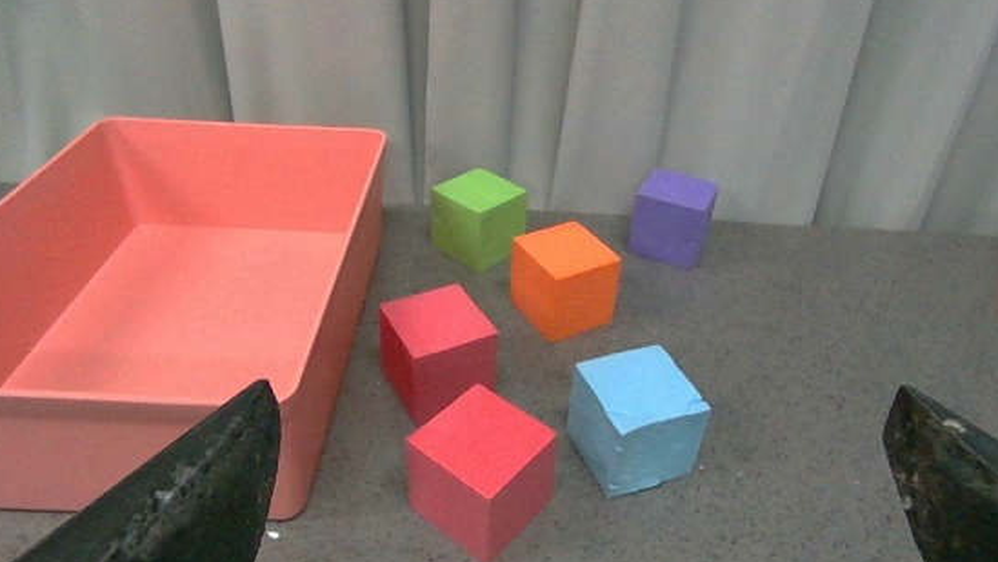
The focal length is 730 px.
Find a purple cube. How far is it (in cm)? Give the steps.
Pixel: (675, 202)
Endpoints: (661, 260), (682, 175)
Apparent span = sqrt((682 - 661)^2 + (260 - 175)^2) = 88 px
True span ≈ 7.9 cm
Depth = focal length * true span / apparent span = 730 * 7.9 / 88 = 65.5 cm
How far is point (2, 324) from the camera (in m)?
0.48
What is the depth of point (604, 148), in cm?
68.7
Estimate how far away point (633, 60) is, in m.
0.63
